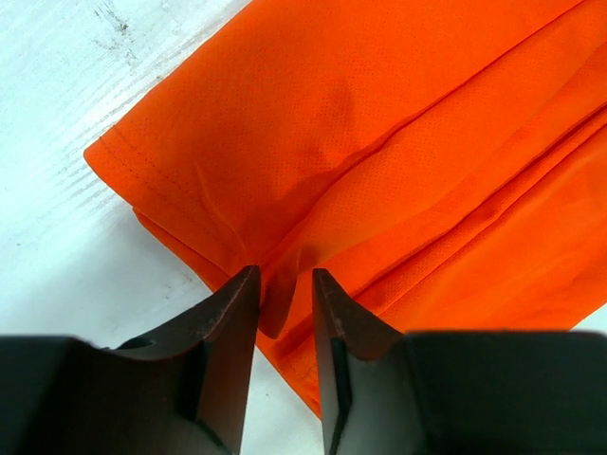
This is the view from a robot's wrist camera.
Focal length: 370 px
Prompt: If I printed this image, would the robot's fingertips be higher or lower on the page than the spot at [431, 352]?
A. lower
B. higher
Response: B

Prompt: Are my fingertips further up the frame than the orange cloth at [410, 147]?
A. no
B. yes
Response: A

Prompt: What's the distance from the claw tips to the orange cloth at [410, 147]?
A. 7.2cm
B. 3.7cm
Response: A

